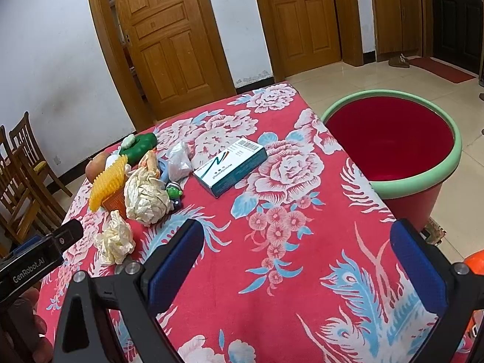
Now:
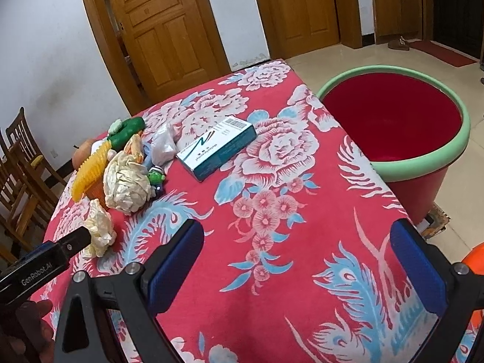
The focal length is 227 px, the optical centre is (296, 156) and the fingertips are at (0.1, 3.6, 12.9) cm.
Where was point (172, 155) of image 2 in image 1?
[188, 172]
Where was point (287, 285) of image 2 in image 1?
[298, 287]
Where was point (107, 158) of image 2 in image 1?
[124, 172]
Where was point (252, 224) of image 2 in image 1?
[266, 236]
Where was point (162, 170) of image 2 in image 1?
[179, 186]
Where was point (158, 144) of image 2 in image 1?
[175, 162]
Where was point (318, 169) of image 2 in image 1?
[324, 188]
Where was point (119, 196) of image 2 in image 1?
[141, 208]
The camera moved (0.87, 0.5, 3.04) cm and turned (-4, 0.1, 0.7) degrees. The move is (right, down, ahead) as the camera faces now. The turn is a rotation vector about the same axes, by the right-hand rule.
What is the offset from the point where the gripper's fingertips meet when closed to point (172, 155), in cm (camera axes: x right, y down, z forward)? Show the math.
In image 1: (188, 172)
Lens distortion: too large to triangulate
Estimated depth ≈ 26.7 cm
Right of the camera ≈ -16.3 cm
Down from the camera ≈ 0.0 cm
Offset = (right, down, depth) − fingertips = (-16.3, 0.0, 26.7) − (0.1, 3.6, 12.9) = (-16.4, -3.6, 13.8) cm
Between the fingers? no
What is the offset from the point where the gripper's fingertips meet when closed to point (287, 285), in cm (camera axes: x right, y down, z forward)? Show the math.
In image 1: (298, 287)
Lens distortion: too large to triangulate
Estimated depth ≈ 13.8 cm
Right of the camera ≈ -0.6 cm
Down from the camera ≈ 8.9 cm
Offset = (right, down, depth) − fingertips = (-0.6, 8.9, 13.8) − (0.1, 3.6, 12.9) = (-0.7, 5.3, 0.9) cm
Between the fingers? no
